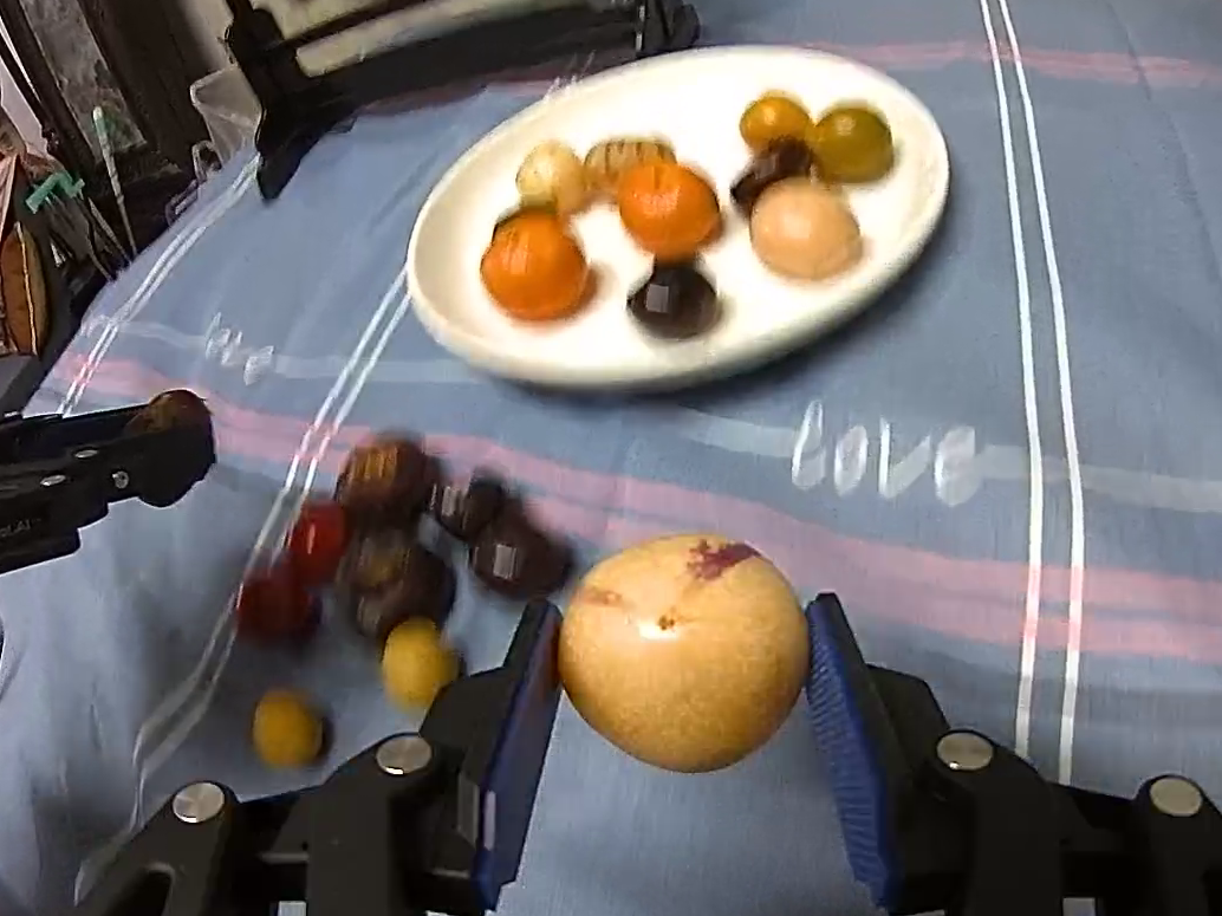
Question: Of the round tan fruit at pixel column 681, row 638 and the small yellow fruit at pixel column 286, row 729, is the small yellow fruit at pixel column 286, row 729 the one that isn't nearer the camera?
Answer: yes

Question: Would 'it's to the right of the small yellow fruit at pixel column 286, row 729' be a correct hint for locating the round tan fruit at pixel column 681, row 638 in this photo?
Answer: yes

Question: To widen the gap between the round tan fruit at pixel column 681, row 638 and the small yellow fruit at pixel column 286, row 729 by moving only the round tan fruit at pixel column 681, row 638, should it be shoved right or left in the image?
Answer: right

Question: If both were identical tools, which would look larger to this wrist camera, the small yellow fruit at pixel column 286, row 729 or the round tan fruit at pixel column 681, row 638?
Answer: the round tan fruit

